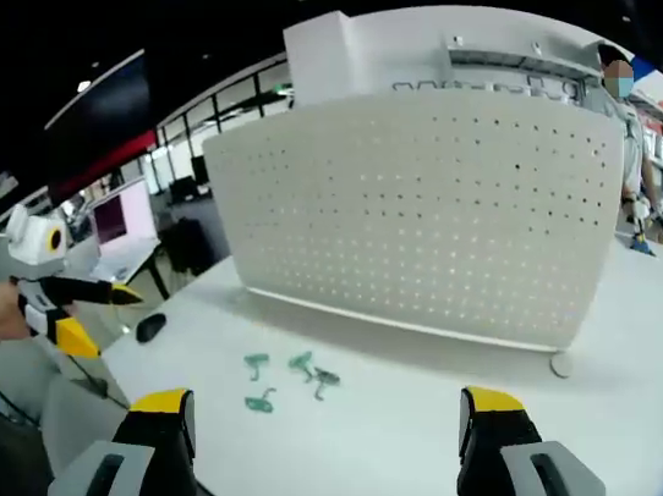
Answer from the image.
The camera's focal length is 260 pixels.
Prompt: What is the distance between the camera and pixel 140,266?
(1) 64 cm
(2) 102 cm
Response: (1) 64 cm

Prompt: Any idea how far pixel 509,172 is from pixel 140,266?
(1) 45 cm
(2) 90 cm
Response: (2) 90 cm

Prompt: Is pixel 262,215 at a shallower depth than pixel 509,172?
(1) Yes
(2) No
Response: (2) No

